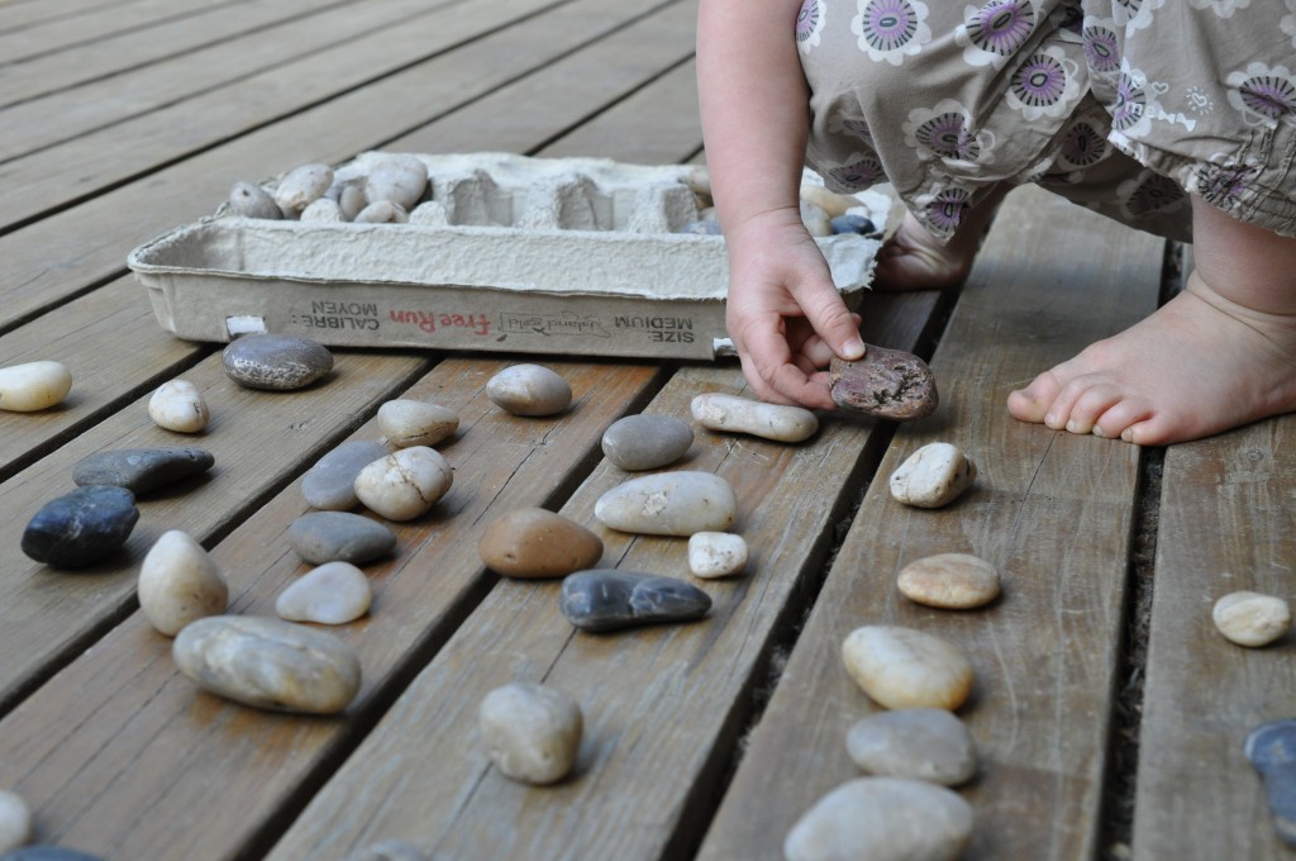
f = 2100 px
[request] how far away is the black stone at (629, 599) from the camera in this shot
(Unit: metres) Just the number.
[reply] 0.701
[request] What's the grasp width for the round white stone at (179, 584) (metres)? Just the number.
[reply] 0.029
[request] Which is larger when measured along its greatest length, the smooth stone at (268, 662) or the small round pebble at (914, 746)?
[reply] smooth stone
